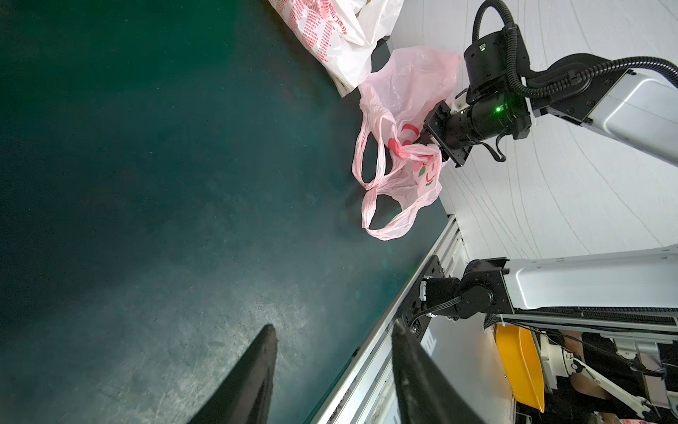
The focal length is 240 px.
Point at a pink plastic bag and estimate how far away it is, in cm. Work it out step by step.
Pixel: (401, 92)
Edges: (384, 240), (414, 47)
Size in the image = sqrt((414 - 384)^2 + (240 - 47)^2) = 195 px
True size: about 31.8 cm
Depth = focal length * true size / size in the image = 240 * 31.8 / 195 = 39.1 cm
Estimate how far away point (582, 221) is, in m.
0.522
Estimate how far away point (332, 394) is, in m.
0.273
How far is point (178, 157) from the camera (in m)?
0.209
